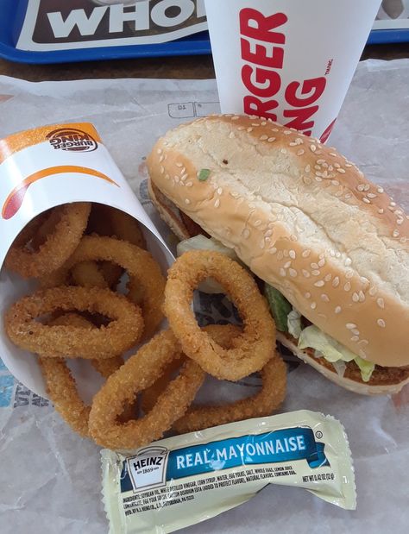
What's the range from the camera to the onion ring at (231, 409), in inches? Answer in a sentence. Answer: From where the picture was taken, the onion ring at (231, 409) is about 12 inches away.
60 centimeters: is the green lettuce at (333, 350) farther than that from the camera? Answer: No
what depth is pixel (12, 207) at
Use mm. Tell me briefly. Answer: In camera coordinates, pixel (12, 207) has a depth of 302 millimeters.
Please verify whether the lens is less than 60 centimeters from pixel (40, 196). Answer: Yes
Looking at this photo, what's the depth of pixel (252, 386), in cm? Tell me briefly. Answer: The distance between the lens and pixel (252, 386) is 33 centimeters.
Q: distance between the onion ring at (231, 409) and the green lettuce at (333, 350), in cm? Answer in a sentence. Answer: In the real scene, the onion ring at (231, 409) and the green lettuce at (333, 350) are separated by 4 centimeters, point to point.
